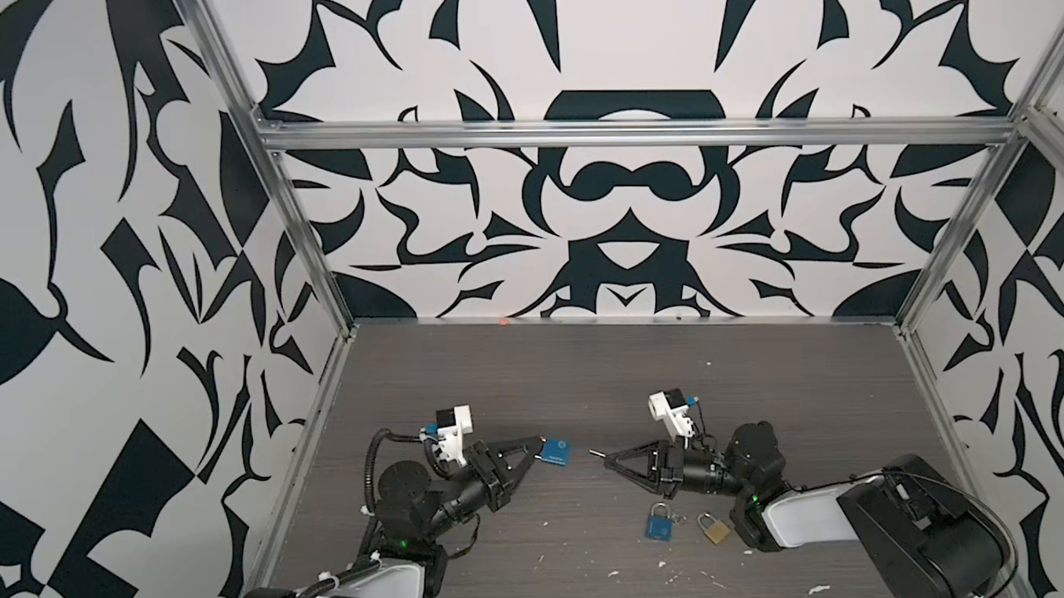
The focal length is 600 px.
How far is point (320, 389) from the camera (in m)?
1.201
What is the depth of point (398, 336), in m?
1.243
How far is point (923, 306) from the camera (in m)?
1.225
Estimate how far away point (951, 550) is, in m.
0.518
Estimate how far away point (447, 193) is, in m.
1.057
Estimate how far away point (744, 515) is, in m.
0.760
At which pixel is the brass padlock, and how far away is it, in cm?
(717, 531), 94.7 cm
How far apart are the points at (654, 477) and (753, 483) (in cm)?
12.8
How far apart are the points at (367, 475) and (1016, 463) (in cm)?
98.7
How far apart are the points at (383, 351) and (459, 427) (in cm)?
52.8
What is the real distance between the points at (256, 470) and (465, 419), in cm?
42.2
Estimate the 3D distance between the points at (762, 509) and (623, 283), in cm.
61.7
